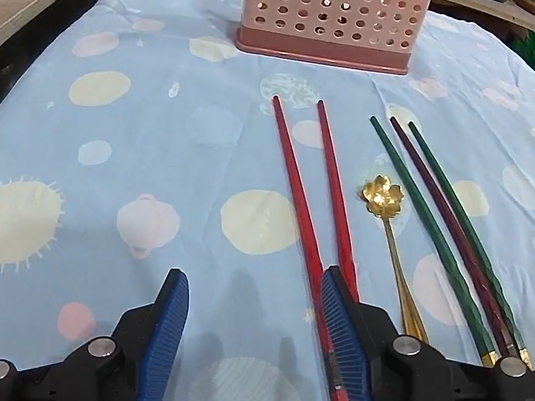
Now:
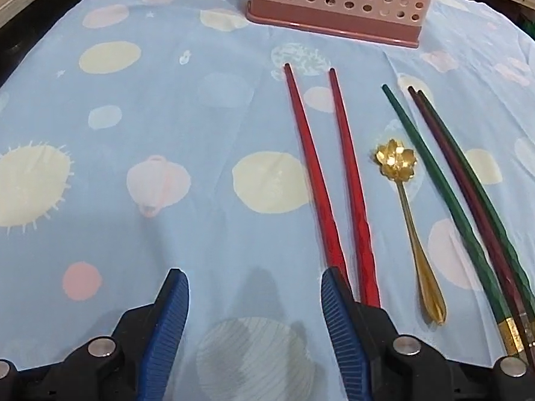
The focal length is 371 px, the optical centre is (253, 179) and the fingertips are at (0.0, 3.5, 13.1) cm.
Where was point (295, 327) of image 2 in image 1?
[283, 366]
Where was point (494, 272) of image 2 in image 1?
[479, 305]
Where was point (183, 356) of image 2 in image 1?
[177, 382]
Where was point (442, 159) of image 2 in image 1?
[428, 194]
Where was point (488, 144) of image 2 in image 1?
[476, 174]
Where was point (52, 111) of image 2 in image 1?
[42, 145]
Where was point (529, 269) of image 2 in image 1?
[514, 301]
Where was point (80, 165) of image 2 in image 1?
[71, 203]
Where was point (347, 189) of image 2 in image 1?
[334, 226]
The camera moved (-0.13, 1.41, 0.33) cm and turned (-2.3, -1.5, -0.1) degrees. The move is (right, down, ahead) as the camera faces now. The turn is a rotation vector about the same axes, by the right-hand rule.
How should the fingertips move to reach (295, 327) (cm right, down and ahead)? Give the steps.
Match in image 1: (283, 366)
Lens distortion: too large to triangulate
Depth: about 15.2 cm
Right of the camera: about 1.9 cm
Down from the camera: about 6.5 cm
From the fingertips = (right, down, depth) - fingertips = (1.9, 6.5, 15.2) - (0.0, 3.5, 13.1) = (1.9, 3.0, 2.1) cm
Would the fingertips close on that exact spot? no
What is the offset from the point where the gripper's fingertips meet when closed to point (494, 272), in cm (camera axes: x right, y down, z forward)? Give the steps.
Match in image 1: (479, 305)
Lens distortion: too large to triangulate
Depth: about 17.4 cm
Right of the camera: about 13.7 cm
Down from the camera: about 5.3 cm
From the fingertips = (right, down, depth) - fingertips = (13.7, 5.3, 17.4) - (0.0, 3.5, 13.1) = (13.7, 1.8, 4.3) cm
Would the fingertips close on that exact spot? no
